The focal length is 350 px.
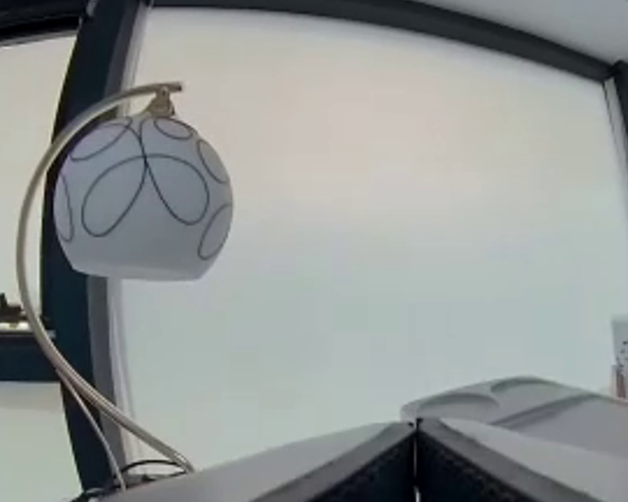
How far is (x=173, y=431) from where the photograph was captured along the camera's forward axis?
0.70 m

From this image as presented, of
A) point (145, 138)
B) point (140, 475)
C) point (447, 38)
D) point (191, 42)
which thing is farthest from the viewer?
point (447, 38)

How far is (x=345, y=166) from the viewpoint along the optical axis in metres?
0.82

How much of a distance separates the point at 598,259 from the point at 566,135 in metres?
0.44

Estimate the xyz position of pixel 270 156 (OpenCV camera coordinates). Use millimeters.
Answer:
(-102, -213, 804)

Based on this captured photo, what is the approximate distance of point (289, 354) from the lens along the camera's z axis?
75.1cm

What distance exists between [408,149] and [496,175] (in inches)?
10.73

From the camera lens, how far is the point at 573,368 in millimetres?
827

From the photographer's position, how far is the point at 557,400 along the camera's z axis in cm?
30.5

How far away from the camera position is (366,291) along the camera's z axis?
2.585 ft

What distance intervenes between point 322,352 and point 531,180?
0.77 meters

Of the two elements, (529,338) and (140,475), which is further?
(529,338)

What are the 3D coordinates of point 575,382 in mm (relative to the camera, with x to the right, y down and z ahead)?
(766, 410, 822)

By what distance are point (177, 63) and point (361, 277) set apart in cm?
67.6

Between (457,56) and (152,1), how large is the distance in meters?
0.85

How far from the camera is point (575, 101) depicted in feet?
3.15

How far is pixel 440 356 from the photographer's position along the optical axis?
2.582 ft

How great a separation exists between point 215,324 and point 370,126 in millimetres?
584

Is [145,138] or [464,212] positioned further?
[464,212]

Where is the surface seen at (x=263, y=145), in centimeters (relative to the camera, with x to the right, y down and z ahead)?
(-11.9, -24.0, 80.6)

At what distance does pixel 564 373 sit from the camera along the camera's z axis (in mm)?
821

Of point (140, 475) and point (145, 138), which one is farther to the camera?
point (140, 475)

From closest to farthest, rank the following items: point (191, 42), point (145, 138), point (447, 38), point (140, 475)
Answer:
point (145, 138) → point (140, 475) → point (191, 42) → point (447, 38)
